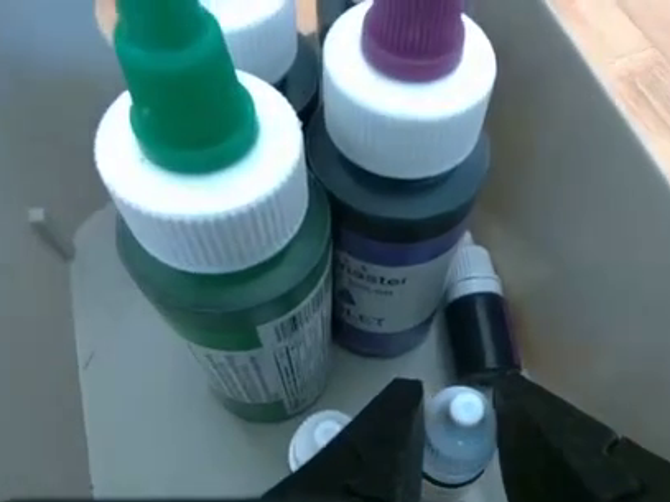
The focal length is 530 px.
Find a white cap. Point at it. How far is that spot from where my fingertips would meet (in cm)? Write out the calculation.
Where the fingertips would meet: at (459, 389), depth ≈ 10.9 cm
White cap: at (213, 221), depth ≈ 7.1 cm
Ahead = object depth − fingertip depth = 7.1 − 10.9 = -3.8 cm
Right of the fingertips ≈ -3.7 cm
Down from the fingertips ≈ -2.9 cm
Distance = √(ahead² + right² + down²) = √((-3.8)² + (-3.7)² + (-2.9)²) = 6.0 cm
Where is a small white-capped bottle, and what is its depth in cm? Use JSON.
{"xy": [458, 410], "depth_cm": 9.9}
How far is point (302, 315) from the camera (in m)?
0.101
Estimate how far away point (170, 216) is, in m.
0.070
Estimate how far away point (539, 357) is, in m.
0.159
